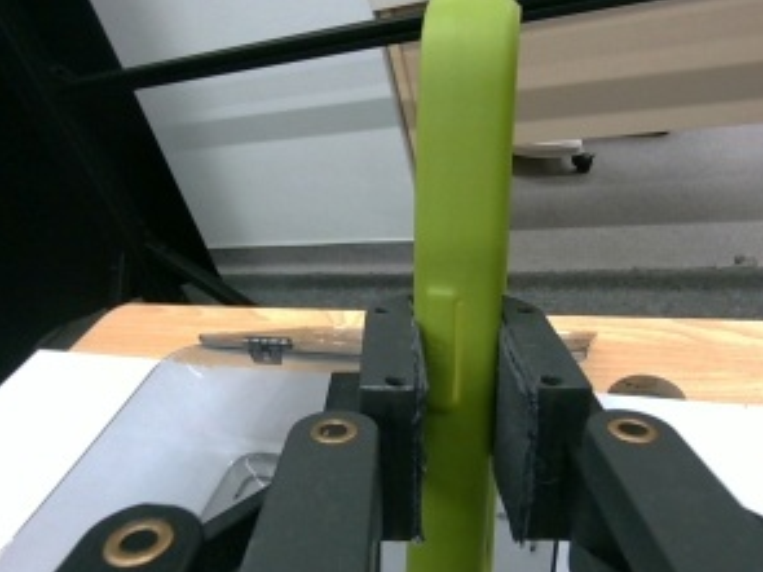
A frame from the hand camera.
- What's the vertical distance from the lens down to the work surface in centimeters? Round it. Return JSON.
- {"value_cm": 27}
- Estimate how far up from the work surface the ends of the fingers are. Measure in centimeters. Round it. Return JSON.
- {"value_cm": 20}
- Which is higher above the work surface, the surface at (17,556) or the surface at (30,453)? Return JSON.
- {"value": "surface at (17,556)"}
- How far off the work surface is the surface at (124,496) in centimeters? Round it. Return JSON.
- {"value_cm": 6}
